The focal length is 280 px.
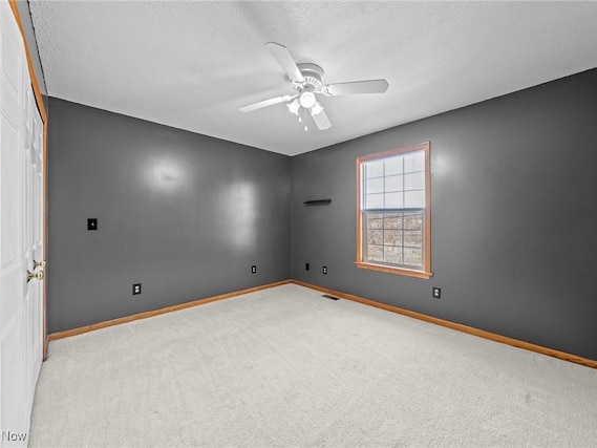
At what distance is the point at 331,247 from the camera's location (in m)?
4.60

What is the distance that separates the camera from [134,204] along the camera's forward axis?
3501 millimetres

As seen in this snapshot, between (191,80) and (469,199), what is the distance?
304 centimetres

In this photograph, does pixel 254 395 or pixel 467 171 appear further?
pixel 467 171

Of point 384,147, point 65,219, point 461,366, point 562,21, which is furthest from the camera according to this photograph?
point 384,147

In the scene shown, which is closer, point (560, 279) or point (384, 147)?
point (560, 279)

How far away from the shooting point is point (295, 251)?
5264 mm

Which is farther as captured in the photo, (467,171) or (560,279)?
(467,171)

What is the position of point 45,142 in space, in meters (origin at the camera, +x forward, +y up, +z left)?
(2.49, 0.71, 2.18)

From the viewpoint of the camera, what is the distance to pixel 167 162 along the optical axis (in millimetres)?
3785

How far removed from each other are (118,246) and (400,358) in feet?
10.8

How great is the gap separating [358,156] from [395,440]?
135 inches

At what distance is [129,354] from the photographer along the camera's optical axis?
102 inches

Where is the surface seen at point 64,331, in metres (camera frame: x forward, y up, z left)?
(2.97, -1.10, 2.41)

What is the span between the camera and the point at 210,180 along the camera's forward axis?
4219 mm

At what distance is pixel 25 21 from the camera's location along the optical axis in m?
1.60

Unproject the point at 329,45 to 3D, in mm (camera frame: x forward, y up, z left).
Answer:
(2015, 1271, -226)

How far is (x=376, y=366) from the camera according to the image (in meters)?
2.34

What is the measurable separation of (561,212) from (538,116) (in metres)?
0.90

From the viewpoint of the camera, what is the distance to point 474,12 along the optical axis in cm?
171

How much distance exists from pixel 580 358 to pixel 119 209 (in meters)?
4.81

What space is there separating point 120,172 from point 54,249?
105 cm

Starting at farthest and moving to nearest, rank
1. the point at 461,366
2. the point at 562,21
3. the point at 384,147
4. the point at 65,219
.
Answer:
the point at 384,147 > the point at 65,219 > the point at 461,366 > the point at 562,21
